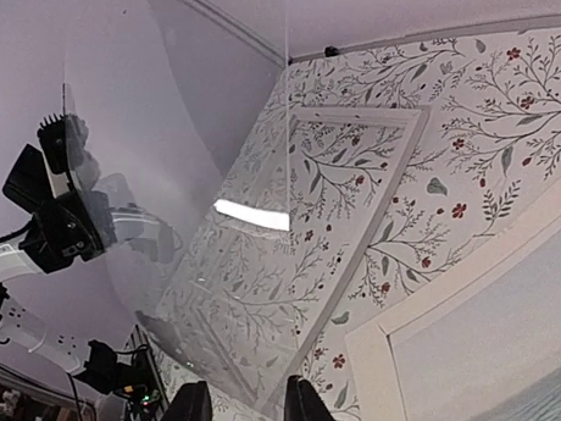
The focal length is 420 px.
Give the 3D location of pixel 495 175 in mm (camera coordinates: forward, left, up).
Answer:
(368, -210, 31)

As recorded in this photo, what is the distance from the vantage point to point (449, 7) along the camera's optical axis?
480 mm

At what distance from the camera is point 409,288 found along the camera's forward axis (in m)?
0.403

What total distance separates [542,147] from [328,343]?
30.4cm

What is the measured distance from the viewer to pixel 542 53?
36.5cm

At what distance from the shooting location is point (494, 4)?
0.423 m

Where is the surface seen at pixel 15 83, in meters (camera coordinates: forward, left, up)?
(0.725, 0.558, 0.265)

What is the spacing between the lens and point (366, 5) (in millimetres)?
584

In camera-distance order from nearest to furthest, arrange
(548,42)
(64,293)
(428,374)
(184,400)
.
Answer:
(184,400) → (428,374) → (548,42) → (64,293)

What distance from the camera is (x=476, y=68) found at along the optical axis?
1.451ft

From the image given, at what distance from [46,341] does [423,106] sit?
0.693 m

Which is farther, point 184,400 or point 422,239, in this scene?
point 422,239

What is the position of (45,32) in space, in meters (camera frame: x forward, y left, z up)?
(0.731, 0.496, 0.378)

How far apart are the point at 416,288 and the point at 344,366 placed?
11.3cm

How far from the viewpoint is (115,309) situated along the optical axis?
0.931 meters

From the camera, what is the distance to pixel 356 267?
1.556 ft

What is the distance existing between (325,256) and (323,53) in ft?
1.549

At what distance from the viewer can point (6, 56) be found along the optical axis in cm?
70.2

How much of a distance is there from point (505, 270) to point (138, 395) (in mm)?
691

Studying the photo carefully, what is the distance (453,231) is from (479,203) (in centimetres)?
3.8

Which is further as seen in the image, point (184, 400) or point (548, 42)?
point (548, 42)

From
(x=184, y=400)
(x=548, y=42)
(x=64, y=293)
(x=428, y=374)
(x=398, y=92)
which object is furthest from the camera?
(x=64, y=293)

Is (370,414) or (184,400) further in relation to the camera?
(370,414)
